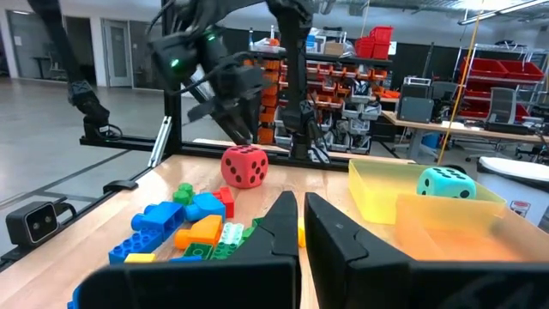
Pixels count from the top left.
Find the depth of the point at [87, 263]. 356 mm
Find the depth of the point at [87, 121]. 783 mm
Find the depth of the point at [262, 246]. 64 mm
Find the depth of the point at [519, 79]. 3481 mm
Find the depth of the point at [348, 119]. 2309 mm
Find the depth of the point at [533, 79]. 3474 mm
